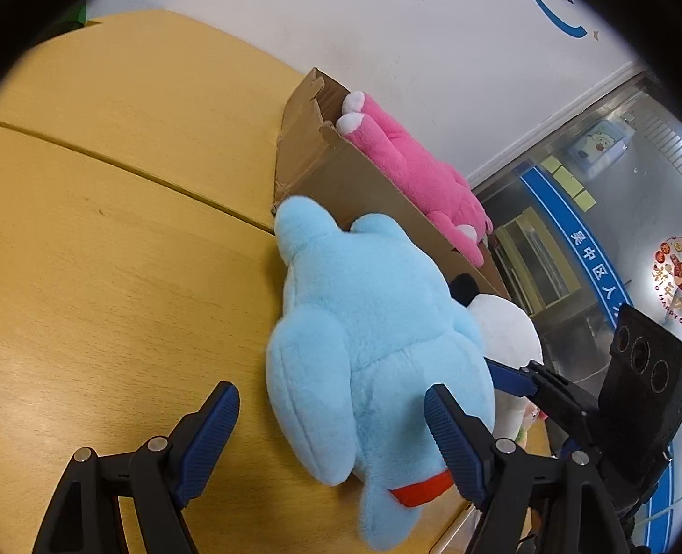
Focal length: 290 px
Q1. Estimate the distance between the camera and the light blue plush toy at <367, 339>. A rough figure will do. Spell it out.
A1. Thirteen centimetres

Q2. Compute the depth of the pink plush in camera coordinates. A rough figure will do. Spell it out.
A2. Forty-one centimetres

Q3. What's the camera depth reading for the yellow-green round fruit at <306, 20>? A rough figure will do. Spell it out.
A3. Yellow-green round fruit not found

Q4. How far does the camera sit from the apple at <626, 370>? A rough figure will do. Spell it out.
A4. Not in view

